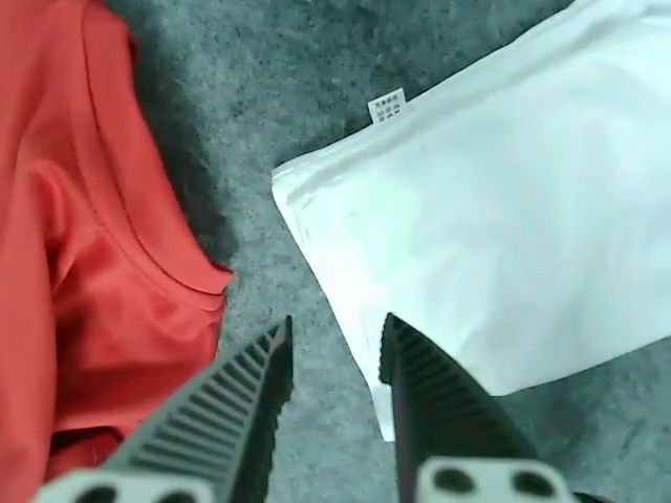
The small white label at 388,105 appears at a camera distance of 16.6 cm.
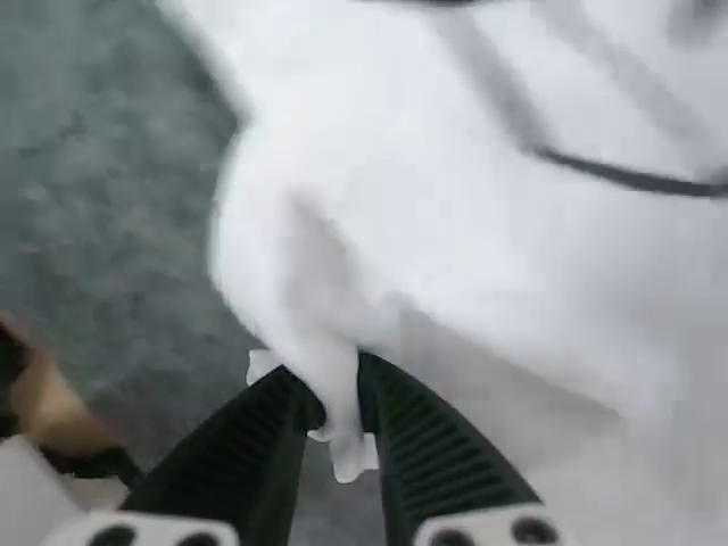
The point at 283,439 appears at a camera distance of 9.7 cm.
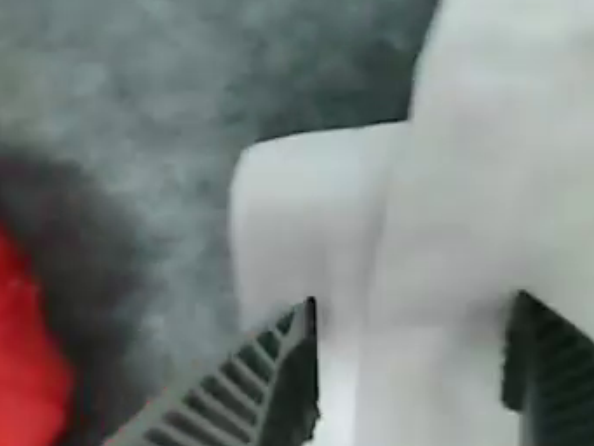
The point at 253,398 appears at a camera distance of 10.7 cm.
